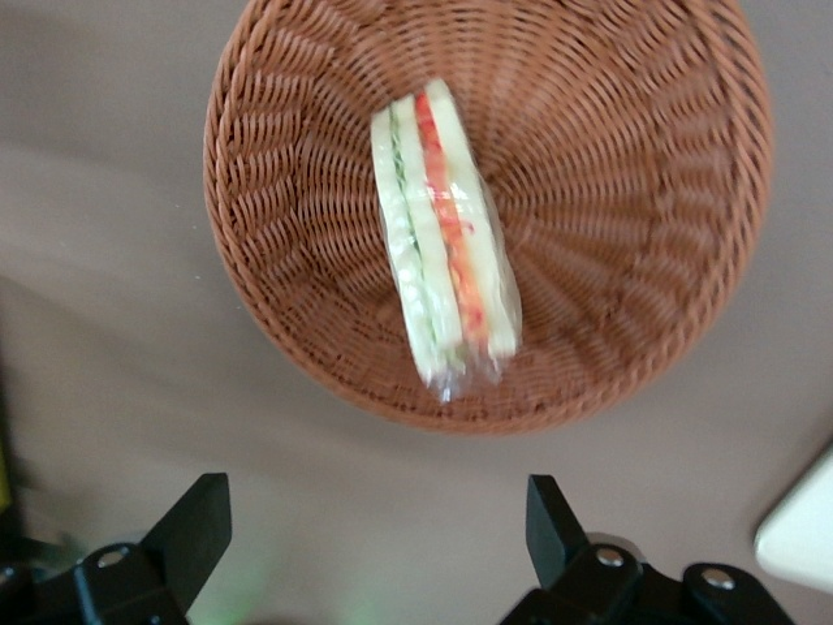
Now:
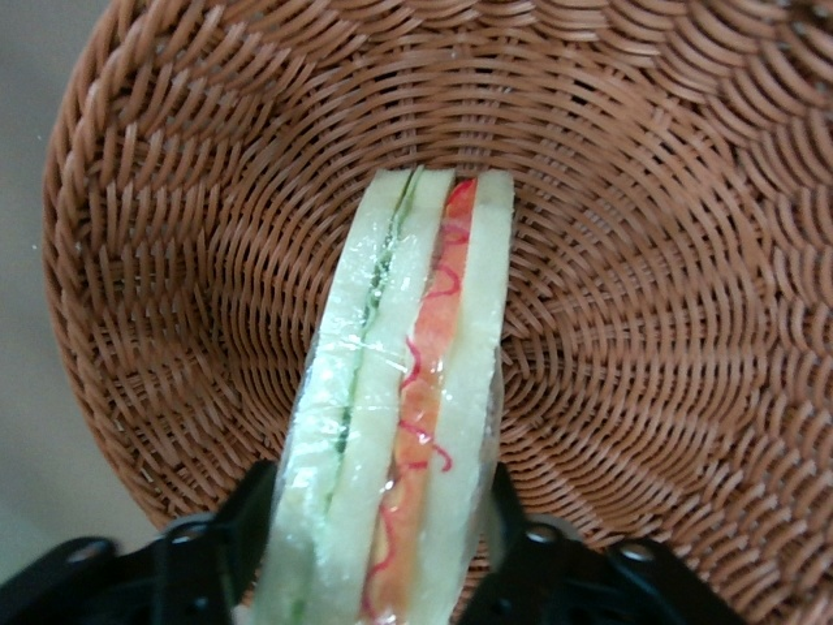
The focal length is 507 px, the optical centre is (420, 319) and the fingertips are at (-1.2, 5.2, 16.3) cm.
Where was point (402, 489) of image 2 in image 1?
[454, 248]
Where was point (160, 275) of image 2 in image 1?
[281, 244]
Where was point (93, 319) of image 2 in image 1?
[258, 279]
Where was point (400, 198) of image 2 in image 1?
[390, 122]
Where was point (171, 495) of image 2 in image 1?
[342, 373]
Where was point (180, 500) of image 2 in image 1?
[349, 375]
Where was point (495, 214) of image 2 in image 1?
[442, 103]
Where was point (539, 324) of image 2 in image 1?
[503, 159]
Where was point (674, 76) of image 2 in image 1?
out of view
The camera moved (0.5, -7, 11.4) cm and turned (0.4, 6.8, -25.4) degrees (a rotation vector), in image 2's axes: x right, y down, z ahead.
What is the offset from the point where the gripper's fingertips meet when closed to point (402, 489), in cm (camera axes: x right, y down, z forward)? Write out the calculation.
Match in image 1: (454, 248)
Lens distortion: small
Without the rotation = (454, 248) rotated by (-0.4, -6.8, 25.4) degrees = (422, 260)
Disparity in y = 260 - 489 = -229 px
Pixels from centre = 260 - 319 = -59 px
Depth = (focal length * move down - pixels from centre * move ahead) / disparity = (507 * (-7) - (-59) * 11.4) / (-229) = (-3549 - (-672.6)) / (-229) = -2876.4 / (-229) = 12.6 cm
Right of the camera = (x - centre x) * depth / focal length = (402 - 420) * 12.6 / 507 = -0.4 cm
Down from the camera = (y - centre y) * depth / focal length = (489 - 319) * 12.6 / 507 = 4.2 cm
From the fingertips = (right, down, depth) - fingertips = (-0.4, 4.2, 12.6) - (-1.2, 5.2, 16.3) = (0.8, -1.0, -3.7) cm
Between the fingers? maybe
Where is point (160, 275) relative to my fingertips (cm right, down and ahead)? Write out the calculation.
Match in image 1: (281, 244)
Lens distortion: small
Without the rotation = (281, 244) rotated by (-0.4, -6.8, 25.4) degrees = (263, 177)
Disparity in x = 263 - 160 = 103 px
Pixels from centre = 263 - 420 = -157 px
Depth = (focal length * move right - pixels from centre * move ahead) / disparity = (507 * 0.5 - (-157) * 11.4) / 103 = (253.5 - (-1789.8)) / 103 = 2043.3 / 103 = 19.8 cm
Right of the camera = (x - centre x) * depth / focal length = (160 - 420) * 19.8 / 507 = -10.2 cm
Down from the camera = (y - centre y) * depth / focal length = (275 - 319) * 19.8 / 507 = -1.7 cm
From the fingertips = (right, down, depth) - fingertips = (-10.2, -1.7, 19.8) - (-1.2, 5.2, 16.3) = (-9.0, -6.9, 3.5) cm
Between the fingers? no
